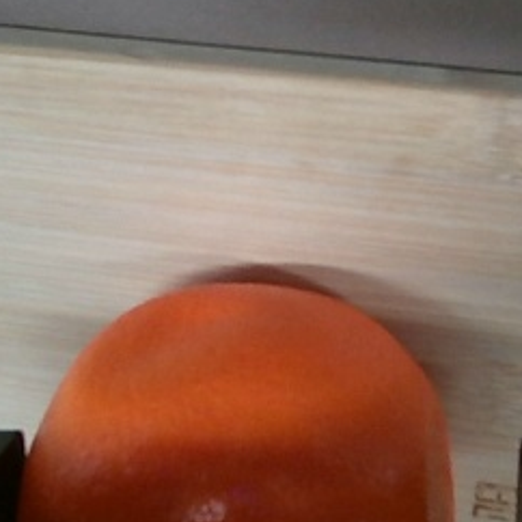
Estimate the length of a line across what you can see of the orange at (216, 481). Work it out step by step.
Actual size ≈ 7.0 cm
Edge pixels: (24, 481), (449, 481)
Apparent size = 449 − 24 = 425 px
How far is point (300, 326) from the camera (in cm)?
14.3
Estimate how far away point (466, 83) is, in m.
0.155
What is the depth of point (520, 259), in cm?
16.0
